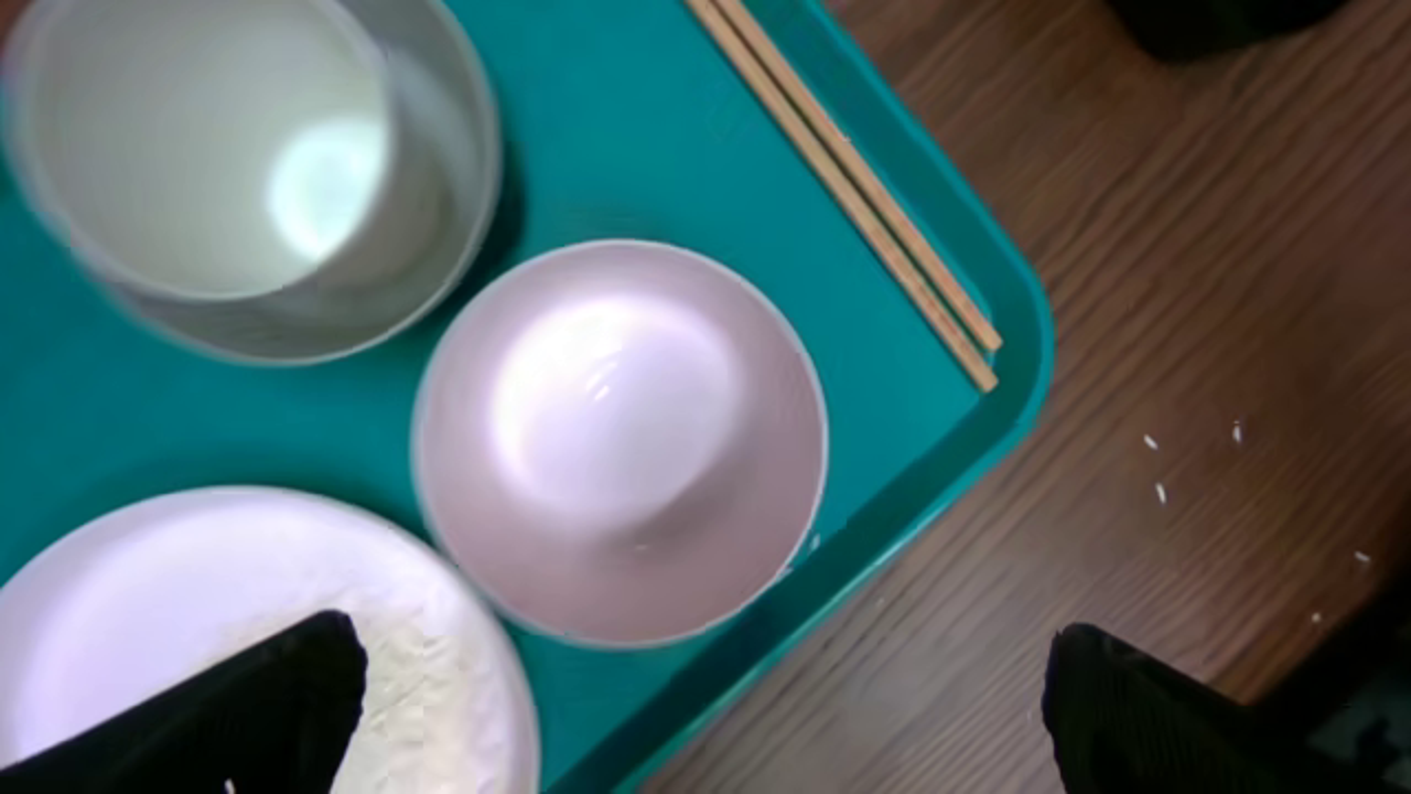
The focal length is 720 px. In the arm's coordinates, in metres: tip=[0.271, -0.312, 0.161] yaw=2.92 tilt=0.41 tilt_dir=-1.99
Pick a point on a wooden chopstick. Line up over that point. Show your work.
Wooden chopstick: pixel (841, 186)
Going straight down, the gripper lands at: (665, 470)
Offset right in the image ≈ 0.060 m
Offset up in the image ≈ 0.101 m
Image right, in the arm's axes = (cos(yaw), sin(yaw)) = (cos(2.92), sin(2.92)) = (-0.976, 0.220)
Image up, in the arm's axes = (-sin(yaw), cos(yaw)) = (-0.220, -0.976)
Move = offset right * image right + offset up * image up = 0.060 * (-0.976, 0.220) + 0.101 * (-0.220, -0.976) = (-0.081, -0.085) m
New position = tip + move = (0.271, -0.312) + (-0.081, -0.085) = (0.190, -0.397) m
Length of the move = sqrt((-0.081)^2 + (-0.085)^2) = 0.117 m
Lined up to begin with (within 0.02 m)? 0.117 >= 0.02, so no
